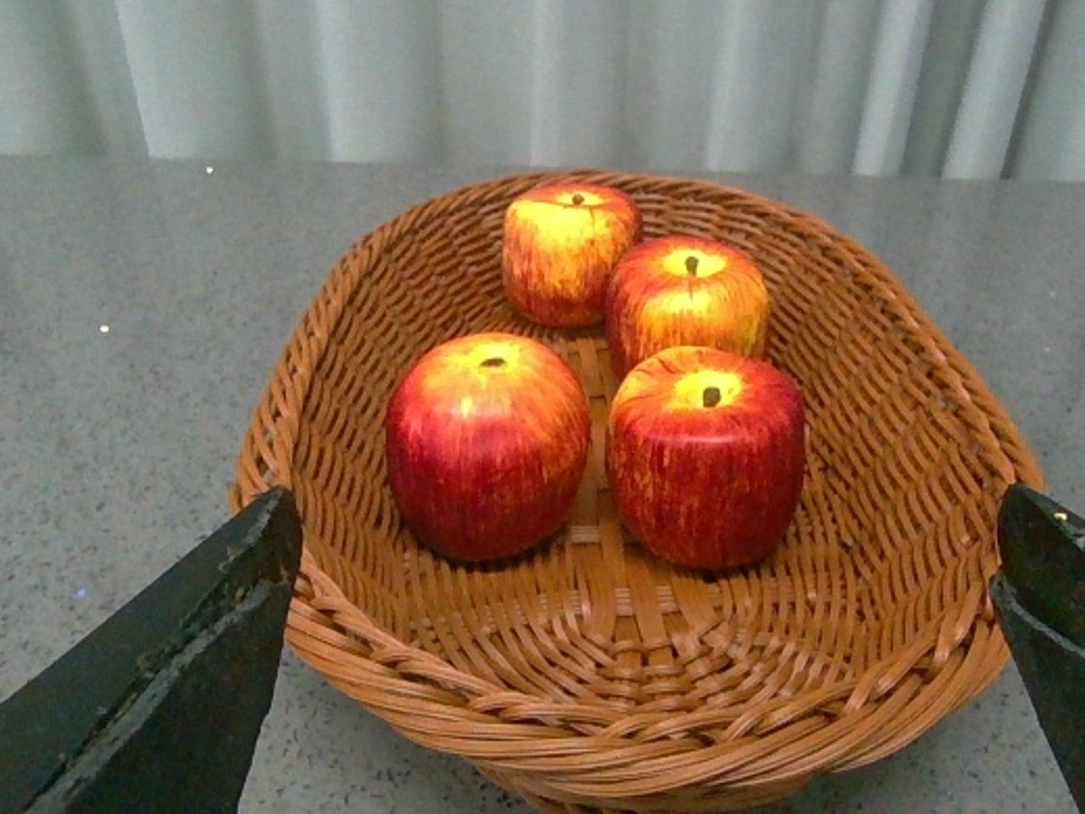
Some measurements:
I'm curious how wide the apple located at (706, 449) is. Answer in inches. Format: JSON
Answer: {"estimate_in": 2.4}
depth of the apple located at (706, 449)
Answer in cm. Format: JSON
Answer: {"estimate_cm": 24.8}
